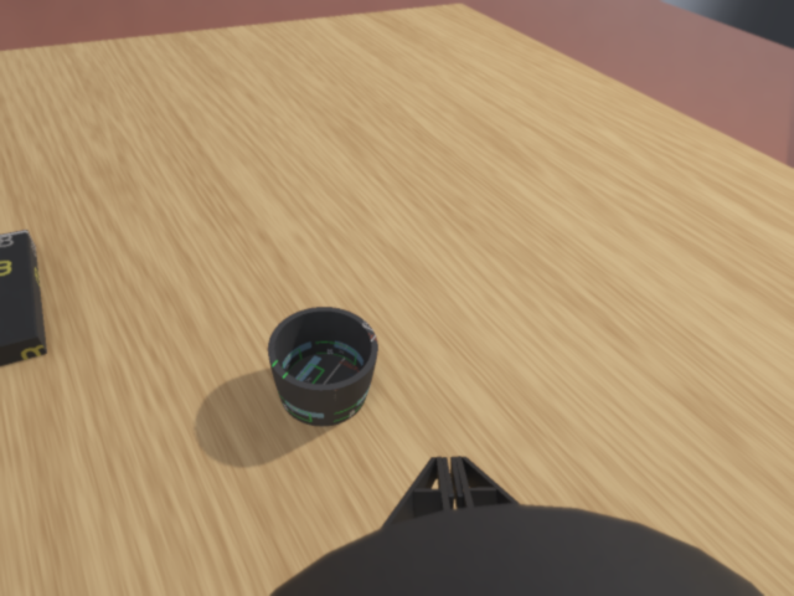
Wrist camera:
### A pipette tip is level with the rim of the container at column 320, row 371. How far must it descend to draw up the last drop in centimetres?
2.4

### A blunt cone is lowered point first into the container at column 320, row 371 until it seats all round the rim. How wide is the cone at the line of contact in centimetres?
3.7

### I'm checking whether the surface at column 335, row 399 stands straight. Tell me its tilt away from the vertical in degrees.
4

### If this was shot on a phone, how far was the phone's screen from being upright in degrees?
44

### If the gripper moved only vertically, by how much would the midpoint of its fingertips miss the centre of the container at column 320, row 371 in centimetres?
7.1

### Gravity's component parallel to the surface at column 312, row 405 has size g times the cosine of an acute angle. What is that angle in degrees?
5

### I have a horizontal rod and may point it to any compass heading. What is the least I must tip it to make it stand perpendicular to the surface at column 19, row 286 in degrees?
90

